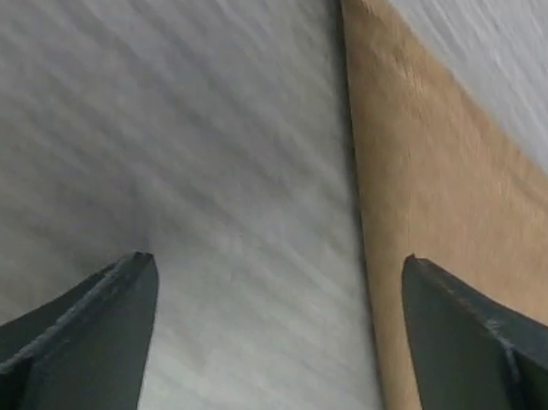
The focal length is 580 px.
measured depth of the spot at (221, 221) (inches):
6.5
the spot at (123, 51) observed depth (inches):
5.6
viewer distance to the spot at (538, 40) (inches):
8.4
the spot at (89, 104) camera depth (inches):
5.5
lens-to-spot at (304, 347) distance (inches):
7.4
